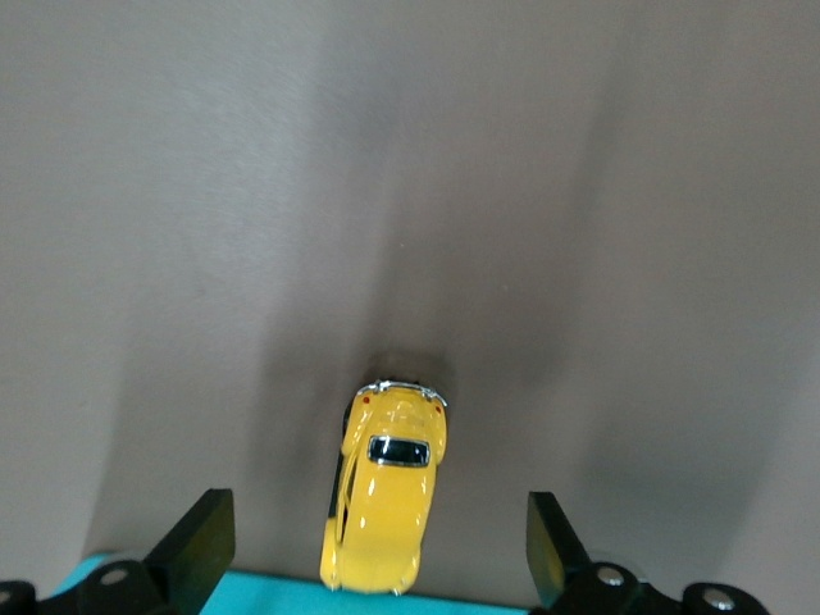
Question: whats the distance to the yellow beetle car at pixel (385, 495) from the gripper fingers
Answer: approx. 0.030 m

